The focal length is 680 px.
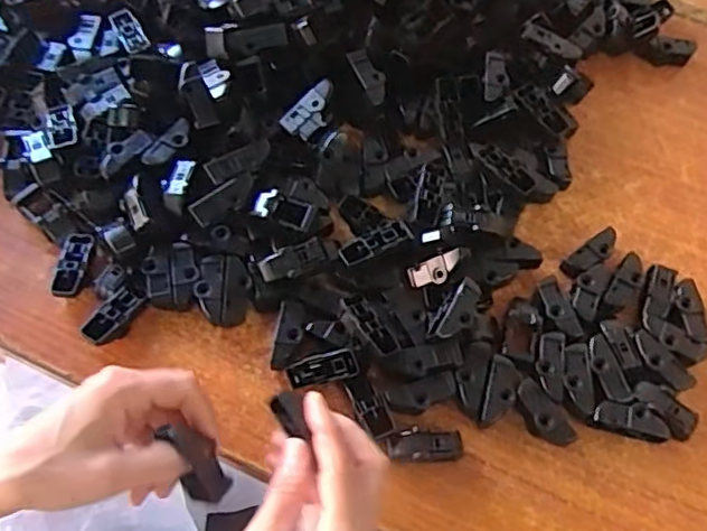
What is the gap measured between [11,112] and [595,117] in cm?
45.2

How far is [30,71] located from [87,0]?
3.38 inches

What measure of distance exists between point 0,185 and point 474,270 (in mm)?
343

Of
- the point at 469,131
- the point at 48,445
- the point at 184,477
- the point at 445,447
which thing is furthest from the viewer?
the point at 469,131

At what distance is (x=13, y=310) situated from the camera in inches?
17.80

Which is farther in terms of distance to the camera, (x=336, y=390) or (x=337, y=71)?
(x=337, y=71)

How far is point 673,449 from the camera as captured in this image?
434mm

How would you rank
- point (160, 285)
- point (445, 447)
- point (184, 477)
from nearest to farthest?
point (184, 477), point (445, 447), point (160, 285)

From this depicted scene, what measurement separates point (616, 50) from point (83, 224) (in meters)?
0.443

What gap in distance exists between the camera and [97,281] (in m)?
0.453

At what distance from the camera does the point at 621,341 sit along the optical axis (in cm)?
44.8

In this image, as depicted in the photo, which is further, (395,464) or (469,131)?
(469,131)

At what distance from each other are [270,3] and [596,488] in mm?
404

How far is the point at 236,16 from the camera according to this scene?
51.4 cm

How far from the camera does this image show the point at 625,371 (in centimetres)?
43.9

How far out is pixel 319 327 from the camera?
1.453 feet

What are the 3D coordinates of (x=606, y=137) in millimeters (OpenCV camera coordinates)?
(201, -102, 542)

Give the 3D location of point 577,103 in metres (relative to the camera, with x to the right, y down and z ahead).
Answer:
(0.183, -0.132, 0.557)

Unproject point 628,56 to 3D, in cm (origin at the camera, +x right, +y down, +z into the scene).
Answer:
(23.1, -17.5, 57.4)

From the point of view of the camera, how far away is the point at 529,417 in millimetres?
432

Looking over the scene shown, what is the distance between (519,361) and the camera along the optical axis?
440 mm

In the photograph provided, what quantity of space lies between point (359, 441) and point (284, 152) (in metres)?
0.227

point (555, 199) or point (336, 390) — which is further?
point (555, 199)
